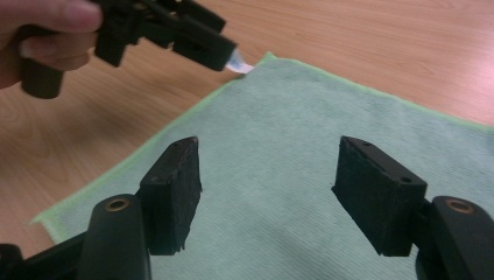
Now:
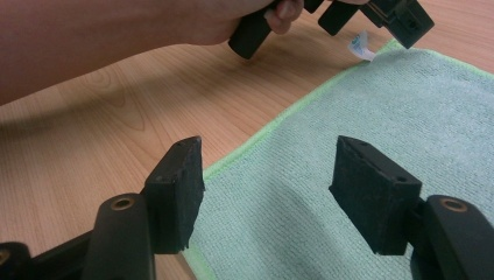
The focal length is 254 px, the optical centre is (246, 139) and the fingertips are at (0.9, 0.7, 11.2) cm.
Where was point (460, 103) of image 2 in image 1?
[308, 101]
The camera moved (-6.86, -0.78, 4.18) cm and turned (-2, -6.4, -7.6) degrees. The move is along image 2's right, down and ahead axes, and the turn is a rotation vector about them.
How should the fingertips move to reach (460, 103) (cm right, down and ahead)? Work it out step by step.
Same point in image 1: (308, 101)
Lens distortion: small
Without the rotation = (308, 101) rotated by (2, 6.4, 7.6) degrees = (345, 101)
Parallax in x = 345 - 460 = -115 px
Pixels from centre = 345 - 246 = 99 px
Depth = (focal length * move right - pixels from centre * move ahead) / parallax = (254 * (-6.86) - 99 * 4.18) / (-115) = (-1742.44 - 413.82) / (-115) = -2156.26 / (-115) = 18.8 cm
Right of the camera ~ 16.0 cm
Down from the camera ~ -2.7 cm
Offset = (right, down, depth) - fingertips = (16.0, -2.7, 18.8) - (0.9, 0.7, 11.2) = (15.1, -3.4, 7.6) cm
Between the fingers? no
